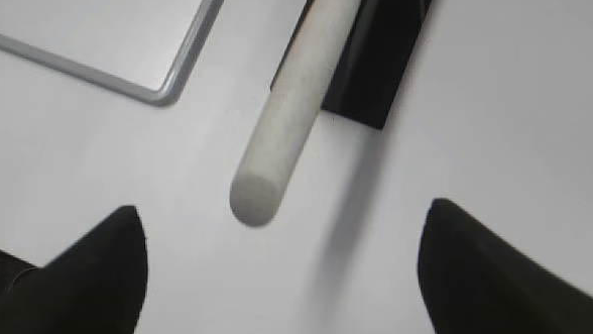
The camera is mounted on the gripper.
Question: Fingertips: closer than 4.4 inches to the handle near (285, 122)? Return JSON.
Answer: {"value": true}

